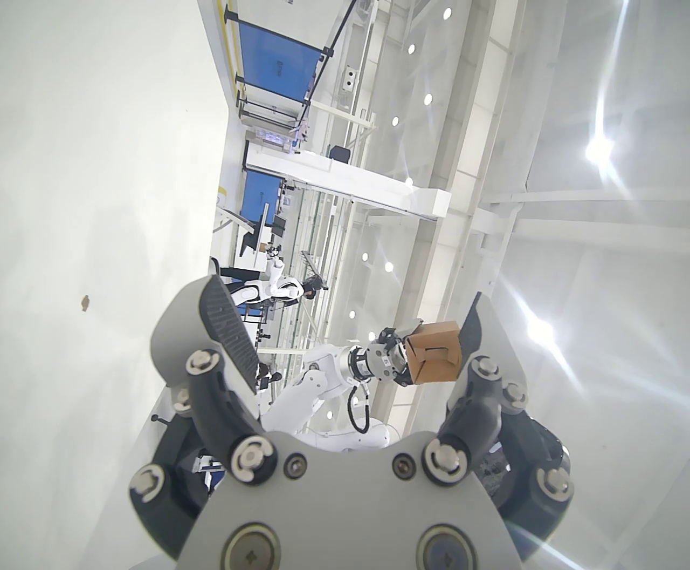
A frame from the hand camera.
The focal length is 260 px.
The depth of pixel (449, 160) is 487 centimeters.
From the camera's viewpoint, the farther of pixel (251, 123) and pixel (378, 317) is pixel (378, 317).
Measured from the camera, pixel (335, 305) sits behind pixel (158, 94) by 677 centimeters.
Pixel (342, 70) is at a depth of 532 centimeters.
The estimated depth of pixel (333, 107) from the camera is 545 centimeters.
